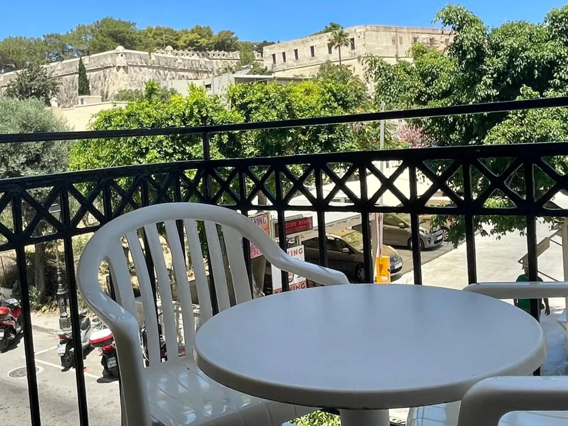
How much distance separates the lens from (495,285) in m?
1.10

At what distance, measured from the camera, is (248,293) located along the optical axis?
1.48m

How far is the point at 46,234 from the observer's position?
146cm

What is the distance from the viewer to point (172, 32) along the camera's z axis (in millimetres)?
47839

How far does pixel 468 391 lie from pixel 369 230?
1.01m

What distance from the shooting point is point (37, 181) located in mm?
1401

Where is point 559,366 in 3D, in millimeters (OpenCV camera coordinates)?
(3644, 2024, 7214)

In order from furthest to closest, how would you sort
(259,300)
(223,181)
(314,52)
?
(314,52)
(223,181)
(259,300)

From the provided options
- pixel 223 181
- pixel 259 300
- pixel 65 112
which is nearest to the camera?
pixel 259 300

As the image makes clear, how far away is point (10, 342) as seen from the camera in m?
10.8

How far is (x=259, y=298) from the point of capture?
3.79ft

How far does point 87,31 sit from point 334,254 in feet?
141

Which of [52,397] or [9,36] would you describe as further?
[9,36]

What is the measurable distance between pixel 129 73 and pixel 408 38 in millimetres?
17547

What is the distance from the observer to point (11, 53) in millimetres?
40616

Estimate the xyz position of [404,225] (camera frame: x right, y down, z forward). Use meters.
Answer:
(3.22, 0.34, 14.62)

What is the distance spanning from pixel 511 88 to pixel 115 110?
28.3 feet

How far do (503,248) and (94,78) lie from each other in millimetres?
27598

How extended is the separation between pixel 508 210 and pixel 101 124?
1210cm

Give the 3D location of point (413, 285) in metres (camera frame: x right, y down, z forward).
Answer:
(0.28, 0.16, 1.20)

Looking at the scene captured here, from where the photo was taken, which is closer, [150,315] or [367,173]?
[150,315]

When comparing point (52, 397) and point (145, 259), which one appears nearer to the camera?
point (145, 259)

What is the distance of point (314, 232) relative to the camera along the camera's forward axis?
11.7 metres
